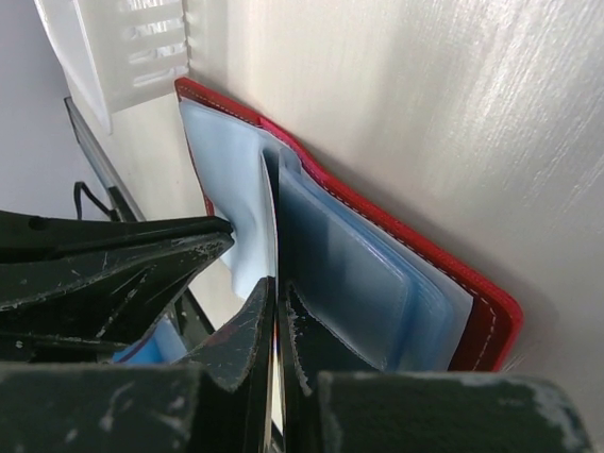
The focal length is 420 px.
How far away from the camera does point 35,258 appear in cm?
16.9

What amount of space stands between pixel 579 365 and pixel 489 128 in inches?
1.86

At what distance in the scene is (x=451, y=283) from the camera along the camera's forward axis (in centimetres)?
9.0

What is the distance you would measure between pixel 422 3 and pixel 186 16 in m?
0.11

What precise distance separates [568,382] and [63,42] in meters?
0.24

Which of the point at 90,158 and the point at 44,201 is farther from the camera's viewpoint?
the point at 44,201

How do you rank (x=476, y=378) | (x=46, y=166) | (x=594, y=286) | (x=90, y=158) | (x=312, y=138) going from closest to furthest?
(x=476, y=378), (x=594, y=286), (x=312, y=138), (x=90, y=158), (x=46, y=166)

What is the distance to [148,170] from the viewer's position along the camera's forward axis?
32.3 centimetres

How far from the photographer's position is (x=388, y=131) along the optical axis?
3.81 inches

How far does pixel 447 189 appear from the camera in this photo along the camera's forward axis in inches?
3.51

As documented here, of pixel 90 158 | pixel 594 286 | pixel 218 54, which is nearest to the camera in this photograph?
pixel 594 286

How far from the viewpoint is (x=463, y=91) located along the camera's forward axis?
78 mm

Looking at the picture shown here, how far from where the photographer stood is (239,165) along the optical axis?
16.0cm

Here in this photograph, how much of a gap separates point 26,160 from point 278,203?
65.8 centimetres

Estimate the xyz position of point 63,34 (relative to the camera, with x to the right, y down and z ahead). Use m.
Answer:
(-0.120, -0.096, 0.204)

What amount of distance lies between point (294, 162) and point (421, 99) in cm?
5.0

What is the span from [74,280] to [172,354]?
16.92 inches

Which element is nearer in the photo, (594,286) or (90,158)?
(594,286)

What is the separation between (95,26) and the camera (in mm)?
134

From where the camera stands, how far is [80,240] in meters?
0.17

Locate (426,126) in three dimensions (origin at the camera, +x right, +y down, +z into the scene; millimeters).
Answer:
(26, -21, 87)

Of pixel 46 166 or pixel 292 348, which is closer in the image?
pixel 292 348

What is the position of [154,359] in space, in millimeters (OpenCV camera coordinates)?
(-222, 201, 617)
